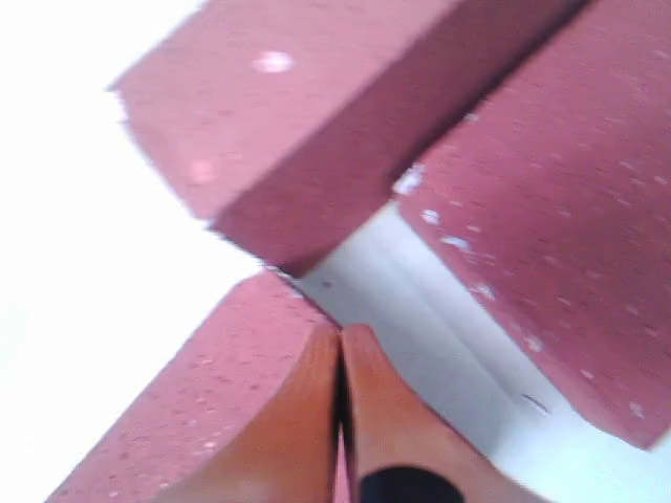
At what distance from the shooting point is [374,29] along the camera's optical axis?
0.141 m

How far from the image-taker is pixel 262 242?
179 millimetres

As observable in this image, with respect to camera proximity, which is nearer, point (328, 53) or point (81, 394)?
point (328, 53)

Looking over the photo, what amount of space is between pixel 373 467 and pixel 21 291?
0.259m

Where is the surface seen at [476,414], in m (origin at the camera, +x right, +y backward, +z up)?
(0.062, -0.224, -0.080)

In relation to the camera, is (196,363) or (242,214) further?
(196,363)

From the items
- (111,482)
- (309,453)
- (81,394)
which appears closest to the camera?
(309,453)

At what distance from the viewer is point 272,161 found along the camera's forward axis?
13.9 cm

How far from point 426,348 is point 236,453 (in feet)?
0.570

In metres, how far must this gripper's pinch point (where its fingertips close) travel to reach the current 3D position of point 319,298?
0.124

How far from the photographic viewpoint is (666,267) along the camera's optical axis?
6.70 inches

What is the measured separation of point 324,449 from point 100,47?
0.930 feet

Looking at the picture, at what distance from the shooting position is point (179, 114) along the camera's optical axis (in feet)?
0.474

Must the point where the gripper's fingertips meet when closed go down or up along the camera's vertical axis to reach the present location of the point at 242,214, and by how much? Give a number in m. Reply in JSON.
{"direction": "up", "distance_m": 0.036}

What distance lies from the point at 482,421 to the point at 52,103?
27.2cm

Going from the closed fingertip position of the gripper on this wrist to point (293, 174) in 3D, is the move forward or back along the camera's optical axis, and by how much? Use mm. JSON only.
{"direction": "forward", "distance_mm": 31}

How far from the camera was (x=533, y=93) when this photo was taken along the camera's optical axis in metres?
0.186

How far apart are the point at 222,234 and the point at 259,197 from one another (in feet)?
0.052

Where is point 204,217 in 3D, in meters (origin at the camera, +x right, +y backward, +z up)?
(-0.034, -0.138, 0.003)

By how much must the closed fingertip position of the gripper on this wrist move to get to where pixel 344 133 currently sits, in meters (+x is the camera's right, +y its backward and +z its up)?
(0.002, -0.034, 0.060)

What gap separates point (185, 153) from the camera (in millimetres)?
142

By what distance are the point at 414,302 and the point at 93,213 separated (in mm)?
169

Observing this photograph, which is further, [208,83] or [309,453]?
[208,83]

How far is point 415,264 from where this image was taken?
240 mm

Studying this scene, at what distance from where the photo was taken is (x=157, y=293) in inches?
10.04

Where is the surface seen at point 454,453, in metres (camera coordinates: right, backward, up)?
(0.016, -0.069, -0.030)

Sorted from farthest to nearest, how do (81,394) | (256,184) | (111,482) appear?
(81,394) → (111,482) → (256,184)
